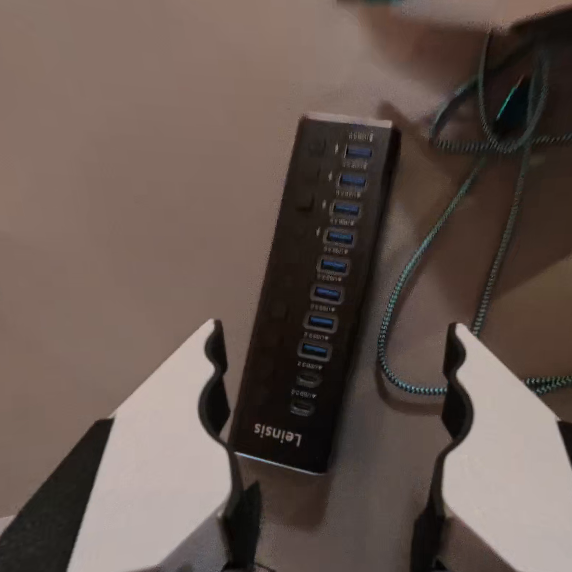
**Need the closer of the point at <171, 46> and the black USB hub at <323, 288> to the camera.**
black USB hub at <323, 288>

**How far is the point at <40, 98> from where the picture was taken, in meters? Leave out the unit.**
0.296

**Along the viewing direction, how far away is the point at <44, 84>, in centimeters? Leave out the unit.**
29.7

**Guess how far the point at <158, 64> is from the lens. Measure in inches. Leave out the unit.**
10.9

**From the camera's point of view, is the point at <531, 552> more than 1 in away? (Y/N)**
Y

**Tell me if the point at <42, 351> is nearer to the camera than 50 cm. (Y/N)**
Y

